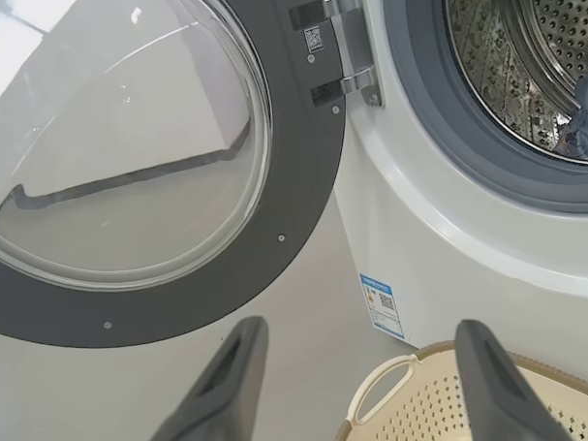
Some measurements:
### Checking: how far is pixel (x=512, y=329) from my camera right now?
Looking through the camera, pixel (x=512, y=329) is about 48 cm away.

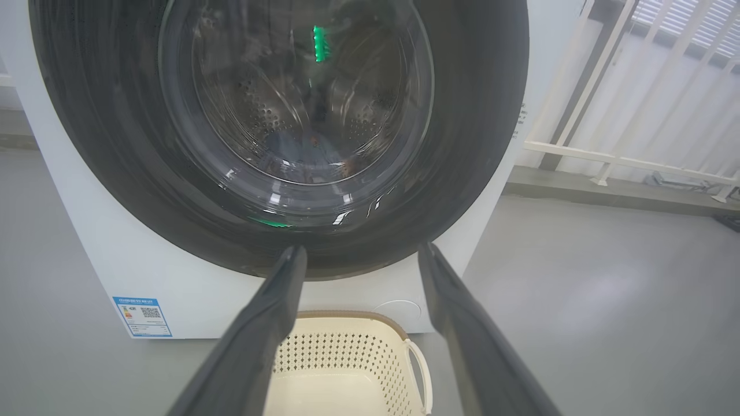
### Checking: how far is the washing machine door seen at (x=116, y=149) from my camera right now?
Looking through the camera, the washing machine door seen at (x=116, y=149) is about 26 cm away.

